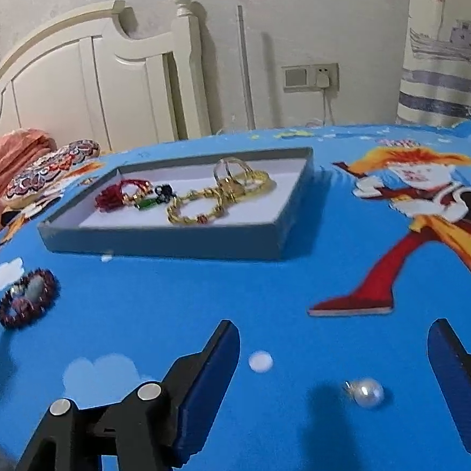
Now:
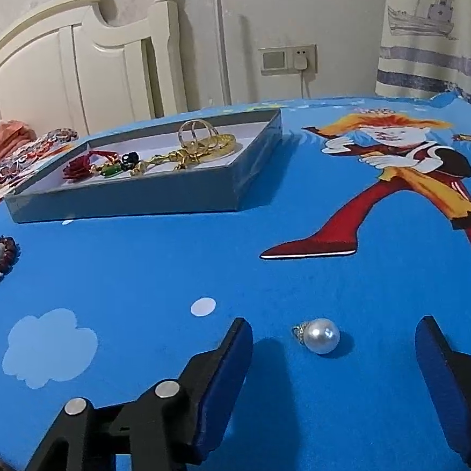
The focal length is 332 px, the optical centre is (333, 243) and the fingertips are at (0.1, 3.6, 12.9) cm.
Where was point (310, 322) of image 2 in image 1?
[358, 381]
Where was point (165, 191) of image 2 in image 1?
[208, 239]
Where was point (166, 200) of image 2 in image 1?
[209, 246]
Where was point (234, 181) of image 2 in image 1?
[278, 233]
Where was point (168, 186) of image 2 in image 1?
[211, 235]
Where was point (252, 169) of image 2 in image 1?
[292, 217]
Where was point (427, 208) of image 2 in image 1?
[454, 262]
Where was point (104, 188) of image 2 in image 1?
[146, 231]
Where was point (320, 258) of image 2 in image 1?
[362, 316]
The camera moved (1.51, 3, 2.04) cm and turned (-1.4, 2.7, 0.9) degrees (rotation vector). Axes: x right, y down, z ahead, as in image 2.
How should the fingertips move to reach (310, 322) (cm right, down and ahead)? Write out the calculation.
In image 1: (358, 381)
Lens distortion: too large to triangulate
Depth: about 12.3 cm
Right of the camera = (x - centre x) * depth / focal length = (310 - 333) * 12.3 / 332 = -0.9 cm
Down from the camera = (y - centre y) * depth / focal length = (322 - 243) * 12.3 / 332 = 2.9 cm
Offset = (right, down, depth) - fingertips = (-0.9, 2.9, 12.3) - (0.1, 3.6, 12.9) = (-1.0, -0.7, -0.6) cm
Between the fingers? yes
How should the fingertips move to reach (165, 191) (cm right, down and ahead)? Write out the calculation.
In image 1: (208, 239)
Lens distortion: too large to triangulate
Depth: about 20.8 cm
Right of the camera: about -11.7 cm
Down from the camera: about -3.6 cm
Offset = (right, down, depth) - fingertips = (-11.7, -3.6, 20.8) - (0.1, 3.6, 12.9) = (-11.8, -7.2, 7.9) cm
Between the fingers? no
